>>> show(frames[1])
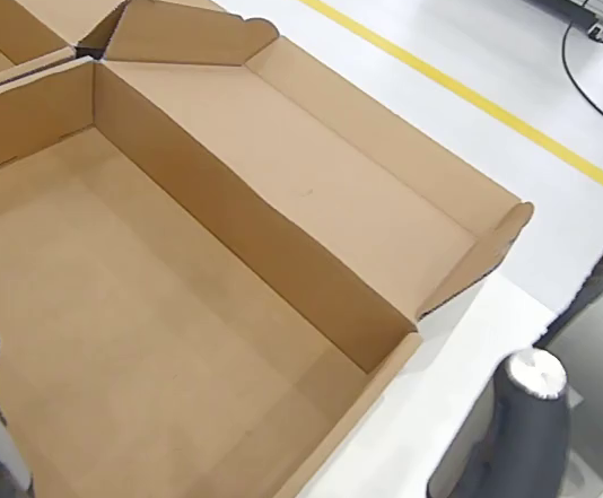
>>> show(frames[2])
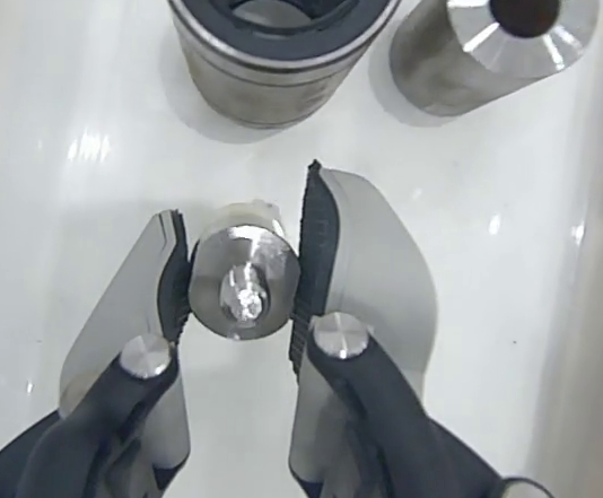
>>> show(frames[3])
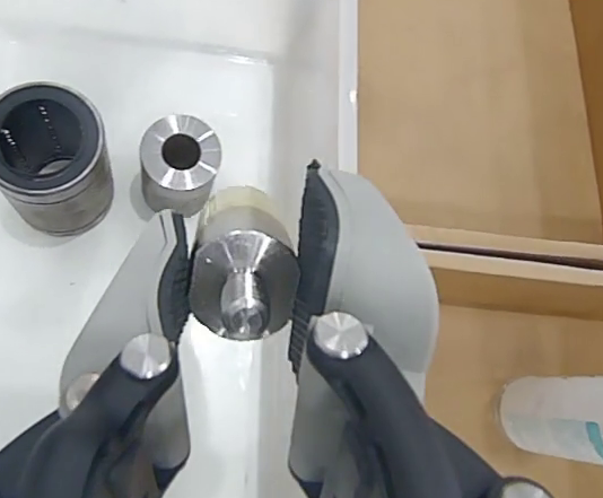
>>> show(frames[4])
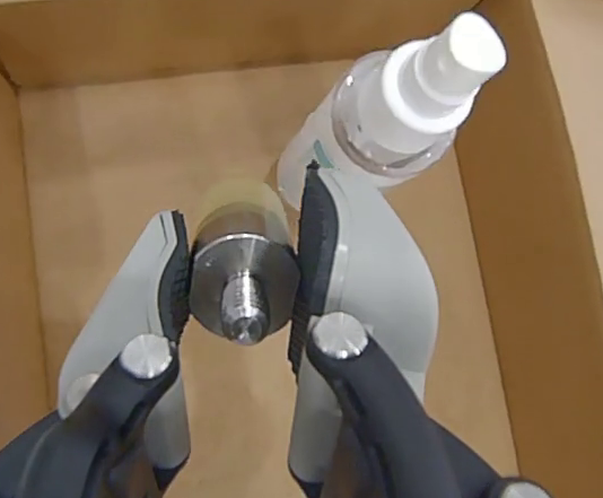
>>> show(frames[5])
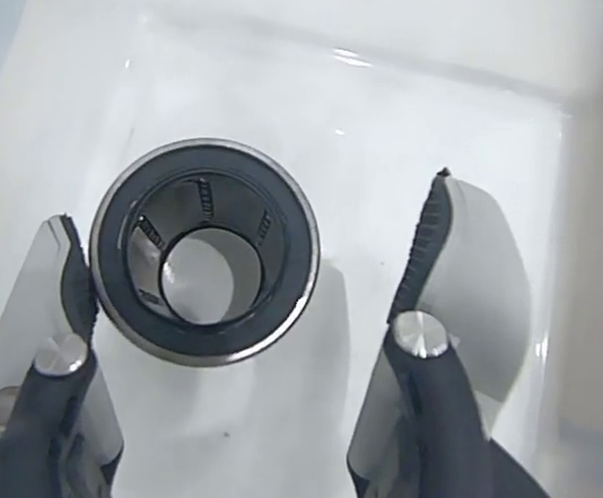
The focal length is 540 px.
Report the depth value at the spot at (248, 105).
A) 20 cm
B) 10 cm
A) 20 cm
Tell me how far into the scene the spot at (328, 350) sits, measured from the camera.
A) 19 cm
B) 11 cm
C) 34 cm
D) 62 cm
A) 19 cm
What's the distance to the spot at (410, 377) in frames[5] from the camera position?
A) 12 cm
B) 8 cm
B) 8 cm
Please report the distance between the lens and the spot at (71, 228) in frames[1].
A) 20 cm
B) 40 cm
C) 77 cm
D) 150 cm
B) 40 cm
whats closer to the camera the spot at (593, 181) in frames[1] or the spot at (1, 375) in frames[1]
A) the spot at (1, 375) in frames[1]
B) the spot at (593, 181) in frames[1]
A) the spot at (1, 375) in frames[1]
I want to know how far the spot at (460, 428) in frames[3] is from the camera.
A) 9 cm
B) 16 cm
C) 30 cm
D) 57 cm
C) 30 cm
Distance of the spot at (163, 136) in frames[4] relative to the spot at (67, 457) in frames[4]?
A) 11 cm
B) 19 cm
B) 19 cm
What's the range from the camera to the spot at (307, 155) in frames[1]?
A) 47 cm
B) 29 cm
A) 47 cm
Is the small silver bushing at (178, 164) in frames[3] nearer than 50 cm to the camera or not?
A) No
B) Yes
B) Yes
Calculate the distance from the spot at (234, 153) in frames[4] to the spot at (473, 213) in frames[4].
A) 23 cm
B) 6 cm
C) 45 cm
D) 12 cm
D) 12 cm
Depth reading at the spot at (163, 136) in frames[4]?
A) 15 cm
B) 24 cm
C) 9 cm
B) 24 cm
